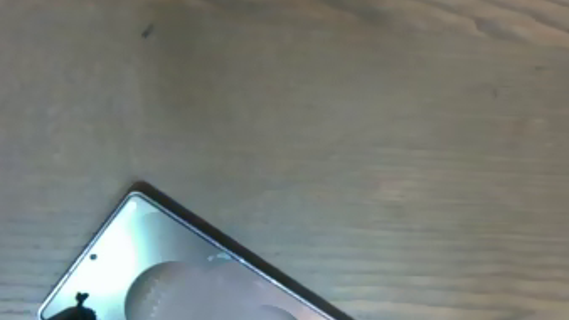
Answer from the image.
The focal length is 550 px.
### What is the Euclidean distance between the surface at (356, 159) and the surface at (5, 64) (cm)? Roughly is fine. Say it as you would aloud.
nineteen centimetres

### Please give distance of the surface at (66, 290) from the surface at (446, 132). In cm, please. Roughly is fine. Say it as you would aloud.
twenty-three centimetres

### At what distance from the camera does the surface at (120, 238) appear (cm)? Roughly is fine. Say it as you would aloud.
thirty centimetres

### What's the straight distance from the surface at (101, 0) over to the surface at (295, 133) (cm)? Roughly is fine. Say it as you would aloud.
twelve centimetres

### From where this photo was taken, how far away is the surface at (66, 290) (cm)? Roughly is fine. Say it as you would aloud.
twenty-nine centimetres

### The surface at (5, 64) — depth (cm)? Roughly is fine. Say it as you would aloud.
thirty centimetres

